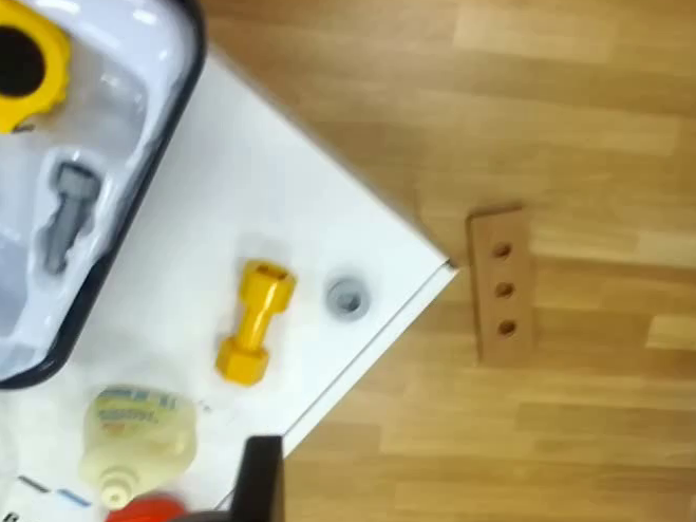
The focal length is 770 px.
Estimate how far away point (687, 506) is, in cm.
66.6
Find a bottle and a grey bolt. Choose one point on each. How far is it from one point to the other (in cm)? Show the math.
Bottle: pixel (138, 417), depth ≈ 40.8 cm
Grey bolt: pixel (78, 183), depth ≈ 34.2 cm
Gap across the image ≈ 10.8 cm
Depth gap = 40.8 - 34.2 = 6.6 cm
Total distance = sqrt(gap across the image^2 + depth gap^2) = sqrt(10.8^2 + 6.6^2) = 12.7 cm
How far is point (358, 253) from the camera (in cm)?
42.6
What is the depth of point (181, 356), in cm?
44.2
